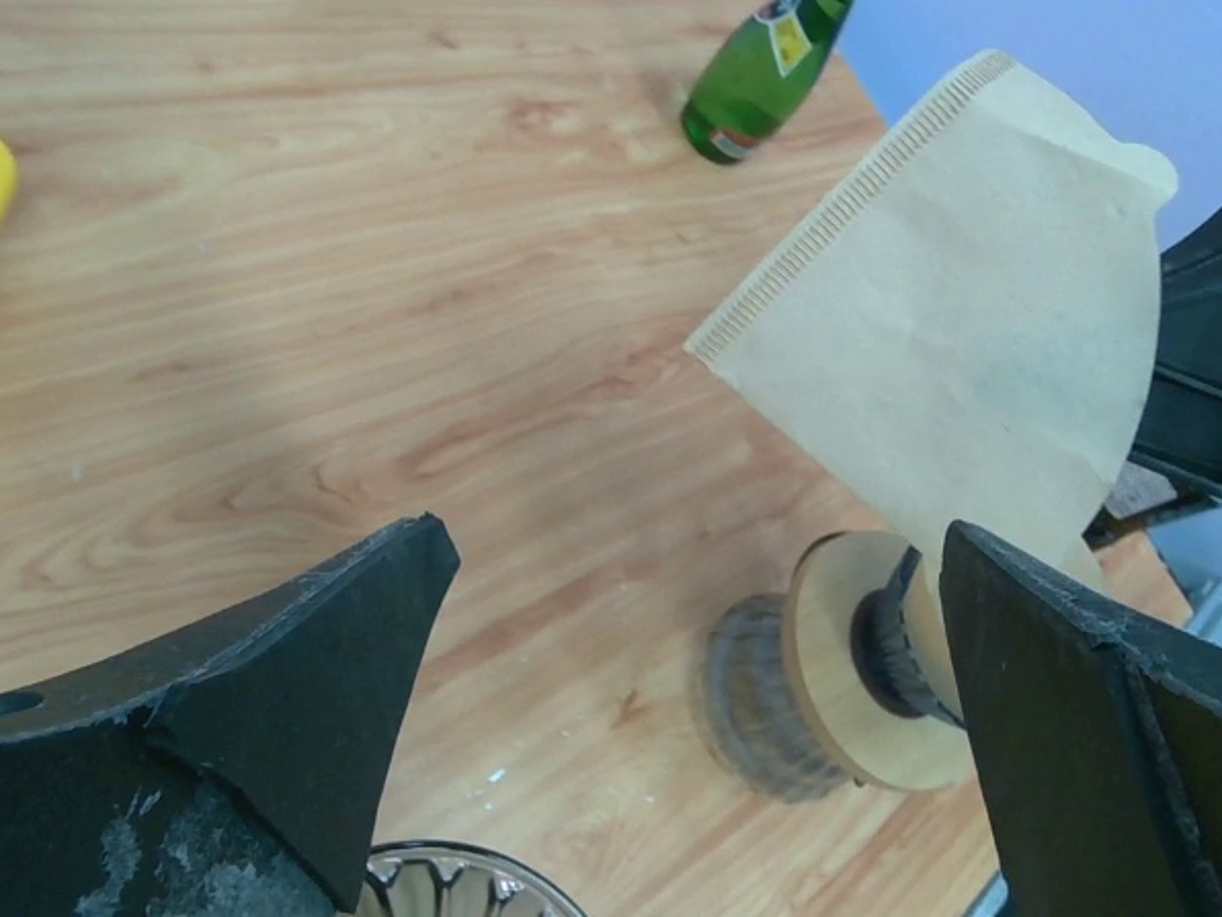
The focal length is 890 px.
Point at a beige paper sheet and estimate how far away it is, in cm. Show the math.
Pixel: (933, 333)
Endpoints: (853, 487), (1147, 147)
Apparent size = √((1147 − 853)² + (487 − 147)²) = 449 px
Real size ≈ 10.7 cm
Depth = focal length × real size / apparent size = 890 × 10.7 / 449 = 21.2 cm
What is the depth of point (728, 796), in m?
0.456
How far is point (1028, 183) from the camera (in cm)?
20.5
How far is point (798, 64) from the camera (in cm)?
57.5
